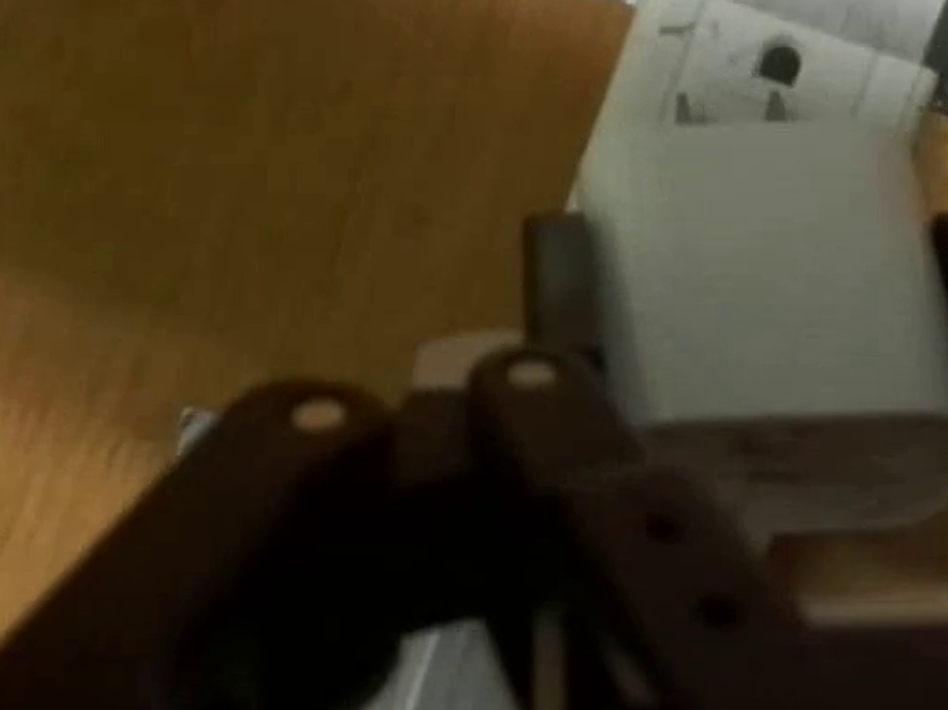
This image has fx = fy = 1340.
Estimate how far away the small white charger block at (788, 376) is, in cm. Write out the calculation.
Real span ≈ 5.1 cm
Endpoints: (748, 123), (813, 531)
Span in the image = √((813 - 748)² + (531 - 123)²) = 413 px
Distance from the camera = focal length · real span / span in the image = 1340 · 5.1 / 413 = 16.5 cm
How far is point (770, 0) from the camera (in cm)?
18.9
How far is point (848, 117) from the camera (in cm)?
18.8
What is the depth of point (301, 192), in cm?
21.9
